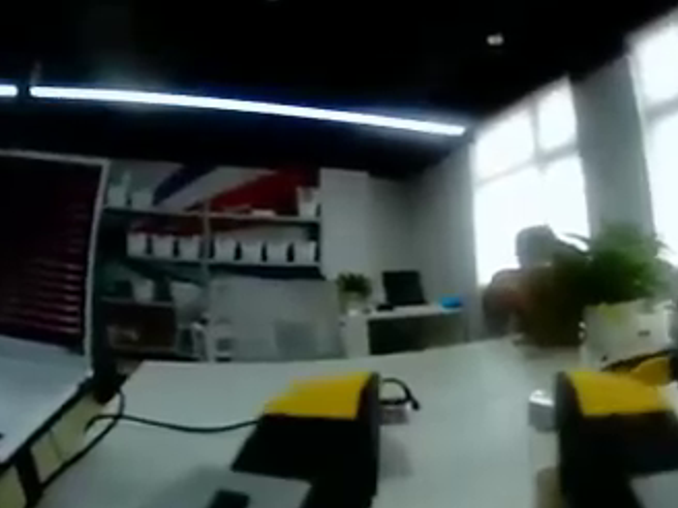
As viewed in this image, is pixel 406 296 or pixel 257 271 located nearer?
pixel 406 296

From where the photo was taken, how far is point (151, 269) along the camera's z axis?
16.621ft

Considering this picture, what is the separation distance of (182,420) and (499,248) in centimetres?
407.8

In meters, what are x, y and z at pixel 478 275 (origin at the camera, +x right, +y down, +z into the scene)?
(1.555, 0.262, 4.686)

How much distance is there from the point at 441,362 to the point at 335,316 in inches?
25.10

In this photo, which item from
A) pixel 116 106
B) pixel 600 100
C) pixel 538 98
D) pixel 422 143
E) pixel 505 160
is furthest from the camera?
pixel 422 143

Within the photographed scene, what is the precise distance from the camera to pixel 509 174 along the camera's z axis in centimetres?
404.4

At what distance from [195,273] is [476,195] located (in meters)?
3.511

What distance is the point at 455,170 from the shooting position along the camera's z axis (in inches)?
199.92

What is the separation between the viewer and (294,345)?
1.647 m

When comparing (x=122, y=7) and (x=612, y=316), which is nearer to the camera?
(x=612, y=316)

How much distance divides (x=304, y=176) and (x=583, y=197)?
145.24 inches

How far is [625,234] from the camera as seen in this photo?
98.1cm

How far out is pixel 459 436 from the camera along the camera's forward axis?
1.867 ft

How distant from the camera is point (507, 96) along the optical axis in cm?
398.9

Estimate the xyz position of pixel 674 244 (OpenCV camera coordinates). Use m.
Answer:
(2.152, 0.014, 2.193)

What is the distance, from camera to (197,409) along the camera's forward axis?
0.733 metres

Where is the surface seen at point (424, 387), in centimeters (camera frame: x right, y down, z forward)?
(17.0, 29.1, 89.4)

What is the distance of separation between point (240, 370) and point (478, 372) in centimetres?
62.3

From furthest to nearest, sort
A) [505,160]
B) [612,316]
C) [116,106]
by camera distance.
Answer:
[116,106], [505,160], [612,316]

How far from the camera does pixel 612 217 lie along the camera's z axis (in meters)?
2.734

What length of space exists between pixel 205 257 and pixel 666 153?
4881 mm
